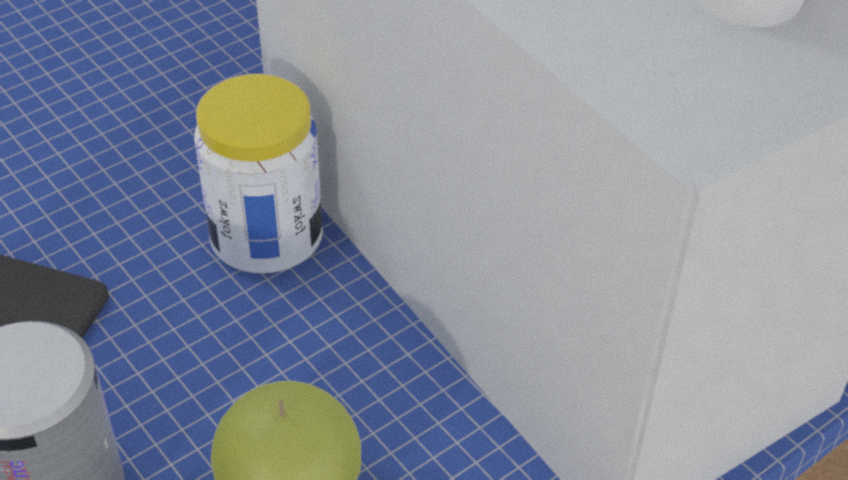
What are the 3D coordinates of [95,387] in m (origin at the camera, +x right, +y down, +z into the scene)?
(-0.165, 0.074, 0.653)

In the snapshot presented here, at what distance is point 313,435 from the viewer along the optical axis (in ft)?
2.194

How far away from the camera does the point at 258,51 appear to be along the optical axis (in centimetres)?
100.5

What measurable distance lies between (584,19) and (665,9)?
0.130ft

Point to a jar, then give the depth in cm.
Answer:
[259, 172], 77.3 cm

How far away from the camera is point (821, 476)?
1.151 meters

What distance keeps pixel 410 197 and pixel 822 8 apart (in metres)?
0.258

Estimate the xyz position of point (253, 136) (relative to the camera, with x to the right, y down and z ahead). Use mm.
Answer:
(-101, -61, 766)

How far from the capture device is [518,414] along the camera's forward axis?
2.455ft

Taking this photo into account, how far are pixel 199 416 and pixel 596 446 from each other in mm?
237

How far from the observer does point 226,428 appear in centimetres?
68.0

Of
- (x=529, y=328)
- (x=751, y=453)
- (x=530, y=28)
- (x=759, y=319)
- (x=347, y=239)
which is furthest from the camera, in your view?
(x=347, y=239)

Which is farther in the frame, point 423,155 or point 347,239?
point 347,239

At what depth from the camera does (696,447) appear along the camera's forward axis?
690 mm

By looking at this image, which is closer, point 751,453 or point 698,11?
point 698,11

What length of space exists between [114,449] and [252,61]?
15.42 inches

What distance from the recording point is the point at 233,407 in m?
0.690

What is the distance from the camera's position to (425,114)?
0.694m
